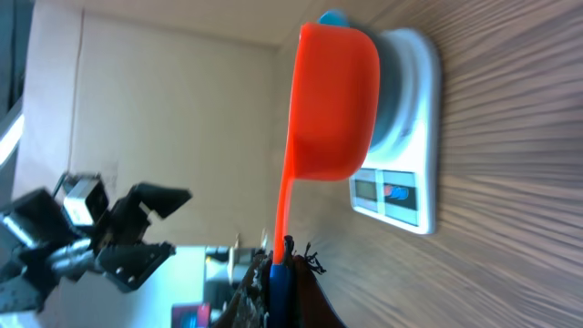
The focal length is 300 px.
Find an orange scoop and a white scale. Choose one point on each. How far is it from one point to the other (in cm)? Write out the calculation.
Orange scoop: pixel (334, 109), depth: about 9.5 cm
White scale: pixel (393, 182), depth: about 32.6 cm
Difference across the image: about 10.9 cm
Depth difference = 32.6 - 9.5 = 23.1 cm
Total distance = sqrt(difference across the image^2 + depth difference^2) = sqrt(10.9^2 + 23.1^2) = 25.5 cm
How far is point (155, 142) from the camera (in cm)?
101.5
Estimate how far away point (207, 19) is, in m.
0.856
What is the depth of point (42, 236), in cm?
37.2
